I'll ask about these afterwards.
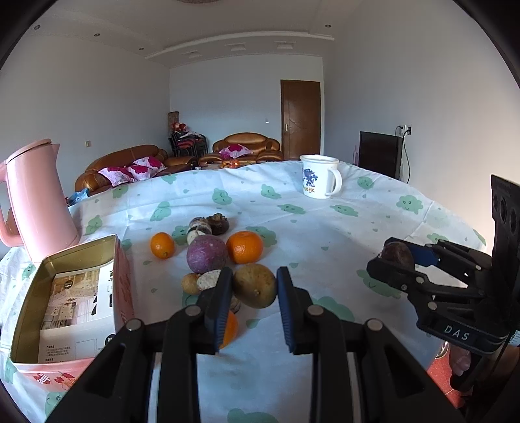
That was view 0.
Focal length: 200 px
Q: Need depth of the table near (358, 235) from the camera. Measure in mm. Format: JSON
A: {"estimate_mm": 307}
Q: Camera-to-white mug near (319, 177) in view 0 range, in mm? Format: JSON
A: {"estimate_mm": 440}
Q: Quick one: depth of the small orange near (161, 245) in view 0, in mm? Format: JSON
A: {"estimate_mm": 253}
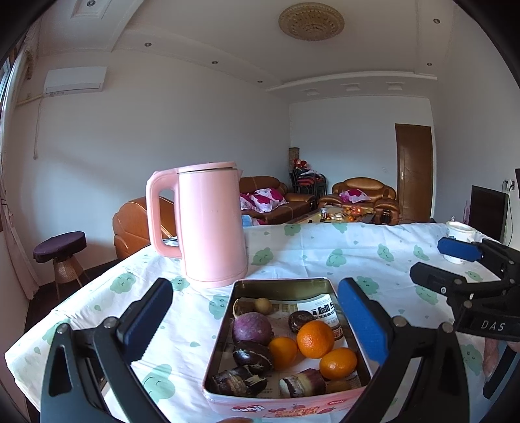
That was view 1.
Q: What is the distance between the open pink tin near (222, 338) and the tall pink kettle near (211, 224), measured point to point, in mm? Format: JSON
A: {"estimate_mm": 197}
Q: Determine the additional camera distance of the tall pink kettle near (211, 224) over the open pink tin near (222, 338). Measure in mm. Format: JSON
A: {"estimate_mm": 143}
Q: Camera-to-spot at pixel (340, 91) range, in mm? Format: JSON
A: {"estimate_mm": 3335}
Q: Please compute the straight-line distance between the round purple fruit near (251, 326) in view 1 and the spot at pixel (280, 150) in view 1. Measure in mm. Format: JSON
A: {"estimate_mm": 4542}
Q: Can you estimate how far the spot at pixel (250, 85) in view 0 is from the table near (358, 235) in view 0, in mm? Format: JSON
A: {"estimate_mm": 4484}
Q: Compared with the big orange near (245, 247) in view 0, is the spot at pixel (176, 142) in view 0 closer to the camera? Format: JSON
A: {"estimate": false}
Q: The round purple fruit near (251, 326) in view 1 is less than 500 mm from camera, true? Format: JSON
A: {"estimate": true}
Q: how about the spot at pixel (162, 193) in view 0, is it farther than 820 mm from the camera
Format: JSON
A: {"estimate": false}
